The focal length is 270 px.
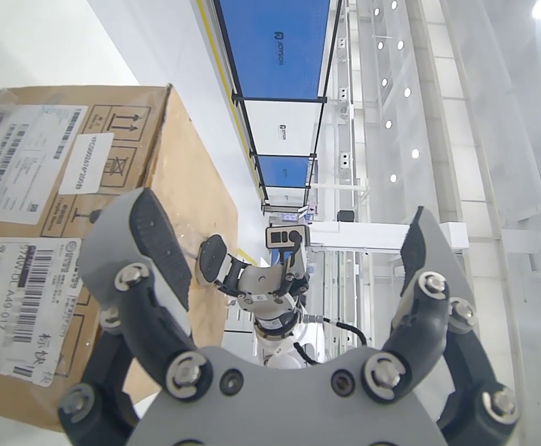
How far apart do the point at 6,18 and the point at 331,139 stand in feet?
22.491

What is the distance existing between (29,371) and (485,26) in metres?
6.976

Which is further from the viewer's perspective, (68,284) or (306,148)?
(306,148)

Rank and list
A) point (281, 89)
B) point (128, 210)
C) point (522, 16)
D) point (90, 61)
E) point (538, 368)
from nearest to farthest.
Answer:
point (128, 210)
point (90, 61)
point (281, 89)
point (522, 16)
point (538, 368)

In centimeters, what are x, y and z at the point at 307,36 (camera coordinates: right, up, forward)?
(33.6, 171.1, 223.4)

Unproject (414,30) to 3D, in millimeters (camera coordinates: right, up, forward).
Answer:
(3527, 4719, 5728)

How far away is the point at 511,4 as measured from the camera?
11.807ft

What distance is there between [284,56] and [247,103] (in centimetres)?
83.9

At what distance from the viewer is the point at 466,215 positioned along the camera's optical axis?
5.063 meters

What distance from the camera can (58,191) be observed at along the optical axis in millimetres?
196

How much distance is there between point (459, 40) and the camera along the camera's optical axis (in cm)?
494.4

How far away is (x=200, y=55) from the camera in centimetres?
208.9

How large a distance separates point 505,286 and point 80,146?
668.9 centimetres

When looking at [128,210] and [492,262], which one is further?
[492,262]

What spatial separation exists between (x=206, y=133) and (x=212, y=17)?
1025mm

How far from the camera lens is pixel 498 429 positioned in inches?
2.24

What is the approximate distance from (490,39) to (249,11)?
16.530 feet

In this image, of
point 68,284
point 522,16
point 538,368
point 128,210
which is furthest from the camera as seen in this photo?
point 538,368

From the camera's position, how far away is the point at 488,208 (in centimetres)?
499.1

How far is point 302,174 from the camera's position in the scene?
4880mm

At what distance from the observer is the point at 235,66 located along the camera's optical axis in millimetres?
2656

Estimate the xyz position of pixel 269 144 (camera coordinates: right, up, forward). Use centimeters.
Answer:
(-1.0, 120.8, 401.1)

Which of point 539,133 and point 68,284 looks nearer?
point 68,284
